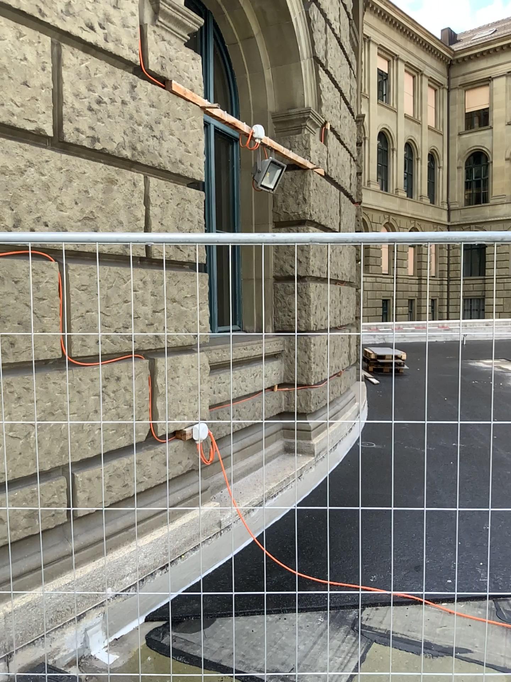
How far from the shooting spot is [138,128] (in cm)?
306

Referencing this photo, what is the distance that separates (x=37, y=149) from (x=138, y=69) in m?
0.86

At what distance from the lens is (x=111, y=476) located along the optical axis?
2986 millimetres

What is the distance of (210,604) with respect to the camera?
10.3ft

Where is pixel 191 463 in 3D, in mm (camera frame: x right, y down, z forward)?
(-403, 772, 3527)

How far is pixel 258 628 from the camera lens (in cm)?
296

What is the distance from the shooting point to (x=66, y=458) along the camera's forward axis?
8.68ft

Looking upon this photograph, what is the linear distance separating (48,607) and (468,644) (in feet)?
6.81

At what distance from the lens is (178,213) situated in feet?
11.2

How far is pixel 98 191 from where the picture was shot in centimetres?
282

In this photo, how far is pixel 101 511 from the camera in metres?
2.92

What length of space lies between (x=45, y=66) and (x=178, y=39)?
3.78 feet

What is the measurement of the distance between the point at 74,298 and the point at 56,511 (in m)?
0.99

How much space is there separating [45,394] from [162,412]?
2.14 feet

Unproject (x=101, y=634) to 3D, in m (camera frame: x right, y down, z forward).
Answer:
(-0.77, 1.46, 2.81)

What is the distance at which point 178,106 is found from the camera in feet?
11.0

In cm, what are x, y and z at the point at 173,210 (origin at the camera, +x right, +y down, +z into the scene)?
(-49, -76, 335)
